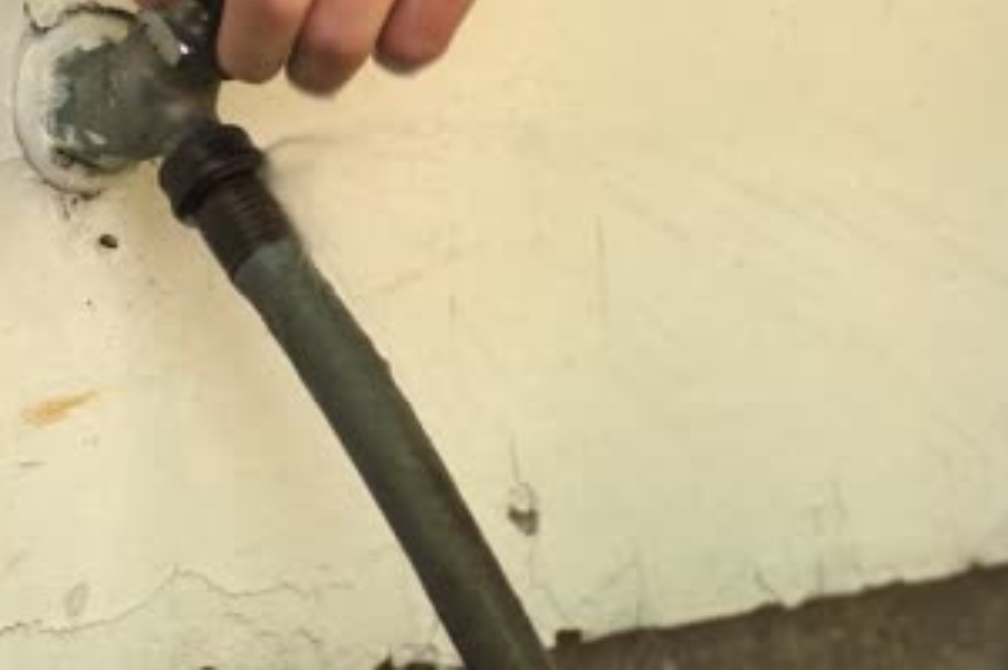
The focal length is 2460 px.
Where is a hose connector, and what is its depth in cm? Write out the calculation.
Position in the image: (222, 192)
Opposite edges: (189, 135), (256, 249)
Size in the image = √((256 − 189)² + (249 − 135)²) = 132 px
Real size ≈ 4.0 cm
Distance = focal length × real size ÷ size in the image = 2460 × 4.0 ÷ 132 = 74.5 cm
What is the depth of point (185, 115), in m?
0.750
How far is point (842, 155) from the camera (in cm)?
95.2
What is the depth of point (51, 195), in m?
0.800
